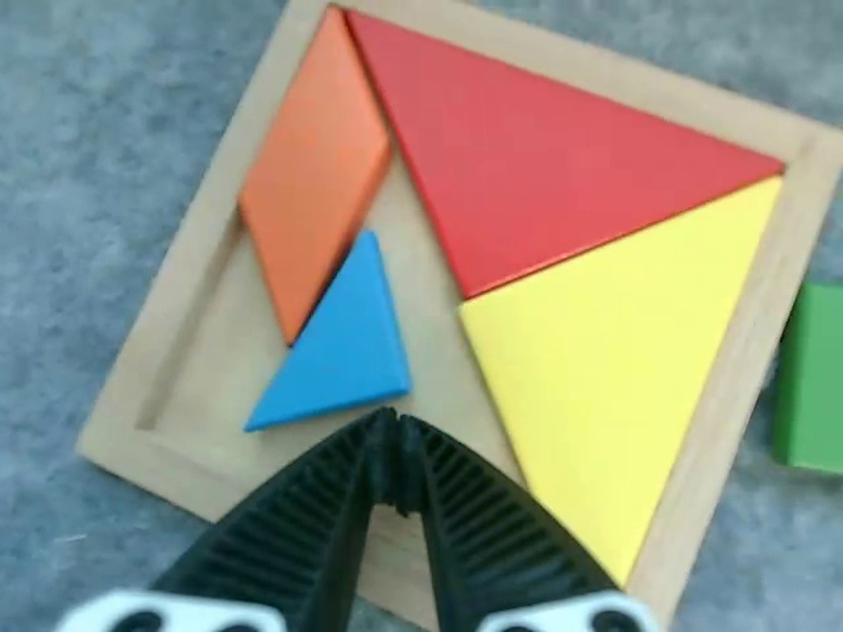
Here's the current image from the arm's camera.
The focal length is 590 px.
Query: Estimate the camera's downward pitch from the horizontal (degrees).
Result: ~80°
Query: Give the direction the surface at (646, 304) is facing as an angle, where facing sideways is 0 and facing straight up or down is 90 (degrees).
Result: ~88°
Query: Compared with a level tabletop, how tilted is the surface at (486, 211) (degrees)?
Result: ~1°
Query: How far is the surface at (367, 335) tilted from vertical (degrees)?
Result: ~85°
